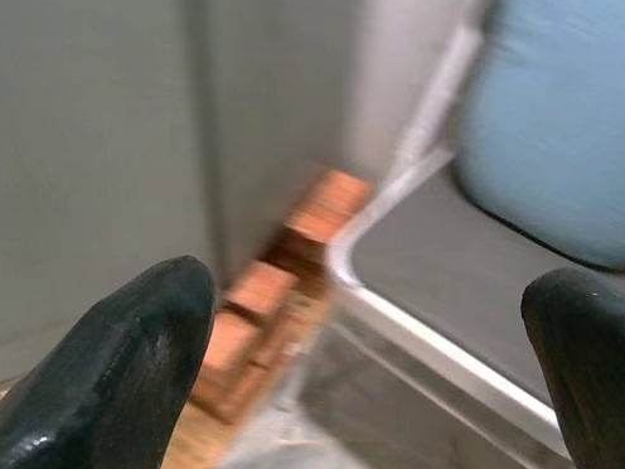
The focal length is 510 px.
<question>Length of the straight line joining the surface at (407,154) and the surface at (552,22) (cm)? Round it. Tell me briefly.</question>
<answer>The distance of the surface at (407,154) from the surface at (552,22) is about 24cm.</answer>
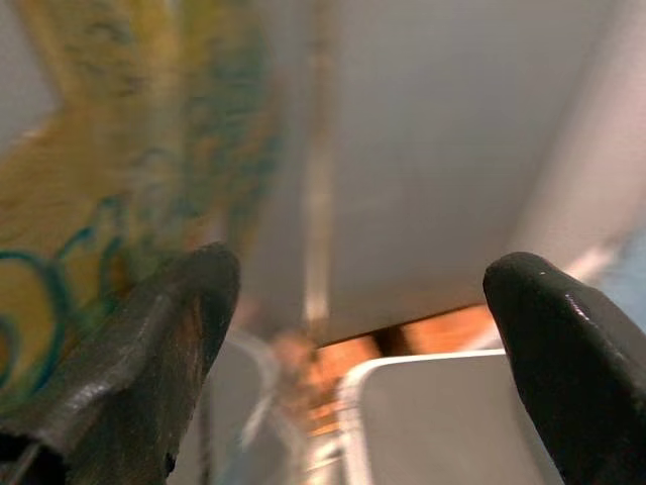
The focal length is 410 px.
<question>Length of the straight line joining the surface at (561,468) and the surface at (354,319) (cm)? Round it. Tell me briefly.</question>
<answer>The distance of the surface at (561,468) from the surface at (354,319) is about 73cm.</answer>
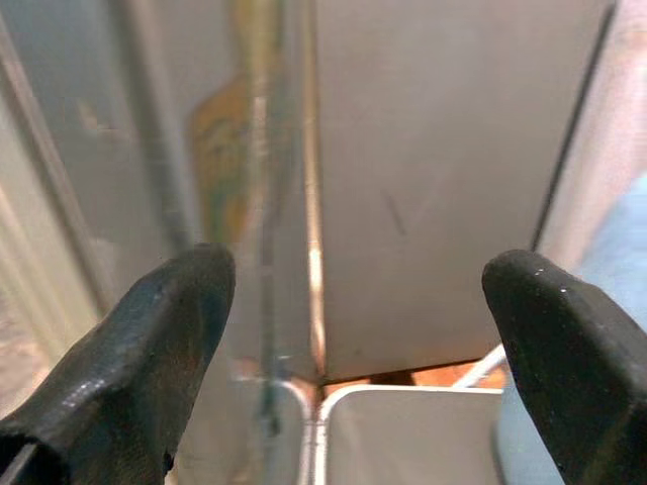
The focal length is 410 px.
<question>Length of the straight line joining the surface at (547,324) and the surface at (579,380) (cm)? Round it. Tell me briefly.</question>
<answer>The distance of the surface at (547,324) from the surface at (579,380) is about 1cm.</answer>
